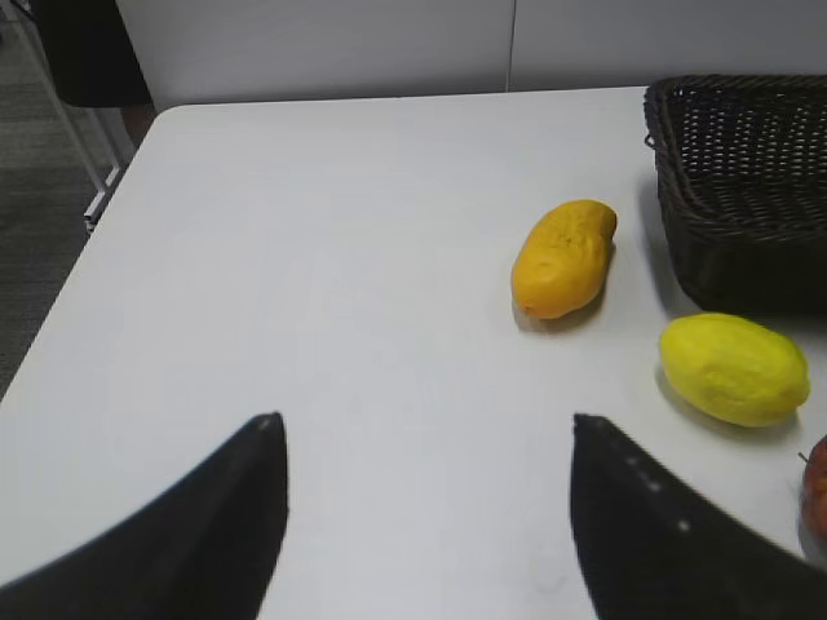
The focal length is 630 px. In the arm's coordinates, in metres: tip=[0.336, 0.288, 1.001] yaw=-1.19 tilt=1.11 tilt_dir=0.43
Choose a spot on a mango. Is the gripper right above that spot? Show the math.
Mango: pixel (565, 256)
Where the gripper would land: below the image
Offset right in the image ≈ 0.083 m
Offset up in the image ≈ 0.262 m
Image right, in the arm's axes = (cos(yaw), sin(yaw)) = (cos(-1.19), sin(-1.19)) = (0.372, -0.928)
Image up, in the arm's axes = (-sin(yaw), cos(yaw)) = (0.928, 0.372)
Move = offset right * image right + offset up * image up = 0.083 * (0.372, -0.928) + 0.262 * (0.928, 0.372) = (0.274, 0.020) m
Target = tip + move = (0.336, 0.288) + (0.274, 0.020) = (0.610, 0.308) m
Length of the move = sqrt(0.274^2 + 0.020^2) = 0.275 m
Lined up (within 0.02 m)? 0.275 >= 0.02, so no
